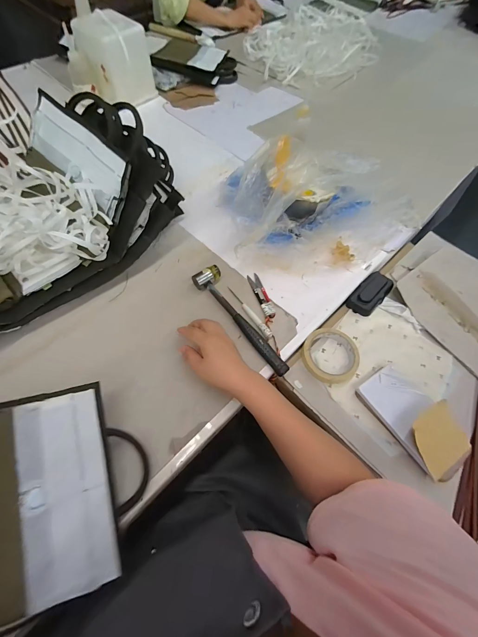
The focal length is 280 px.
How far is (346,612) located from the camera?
0.172 metres

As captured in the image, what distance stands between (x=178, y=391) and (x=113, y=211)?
1.056 feet

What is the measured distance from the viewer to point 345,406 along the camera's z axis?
1.510 ft

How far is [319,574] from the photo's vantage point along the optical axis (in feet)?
0.669

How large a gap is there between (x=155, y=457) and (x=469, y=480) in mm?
458

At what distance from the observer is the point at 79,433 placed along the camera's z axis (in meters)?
0.354

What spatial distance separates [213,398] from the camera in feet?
1.404

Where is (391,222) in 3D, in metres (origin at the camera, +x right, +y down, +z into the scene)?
(0.334, -0.209, 0.613)

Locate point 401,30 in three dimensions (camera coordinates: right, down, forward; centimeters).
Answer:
(79.8, -141.5, 137.9)

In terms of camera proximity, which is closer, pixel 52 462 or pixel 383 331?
pixel 52 462

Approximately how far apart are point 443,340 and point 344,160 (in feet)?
1.196

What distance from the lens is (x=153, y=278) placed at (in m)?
0.547

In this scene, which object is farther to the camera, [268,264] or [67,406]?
[268,264]

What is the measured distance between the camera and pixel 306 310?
1.710 feet

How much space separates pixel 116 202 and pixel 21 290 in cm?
21.3

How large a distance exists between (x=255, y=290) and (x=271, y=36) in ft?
3.597

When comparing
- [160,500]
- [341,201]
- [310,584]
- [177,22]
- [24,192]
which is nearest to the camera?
[310,584]

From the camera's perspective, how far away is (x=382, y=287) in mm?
551

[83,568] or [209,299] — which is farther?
[209,299]

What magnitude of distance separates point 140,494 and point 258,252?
44.7 centimetres

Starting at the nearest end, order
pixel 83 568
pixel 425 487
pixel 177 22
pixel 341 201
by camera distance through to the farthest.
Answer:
pixel 83 568 < pixel 425 487 < pixel 341 201 < pixel 177 22

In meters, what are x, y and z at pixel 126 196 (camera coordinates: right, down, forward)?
(-0.190, -0.206, 0.475)

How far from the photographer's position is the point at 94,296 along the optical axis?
0.515m
